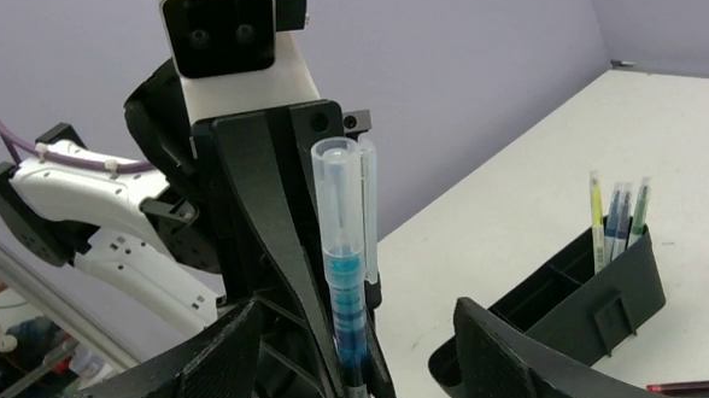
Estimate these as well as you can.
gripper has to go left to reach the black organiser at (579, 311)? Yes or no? no
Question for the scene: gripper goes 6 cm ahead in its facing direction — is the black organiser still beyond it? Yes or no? yes
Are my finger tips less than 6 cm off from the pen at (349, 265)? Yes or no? yes
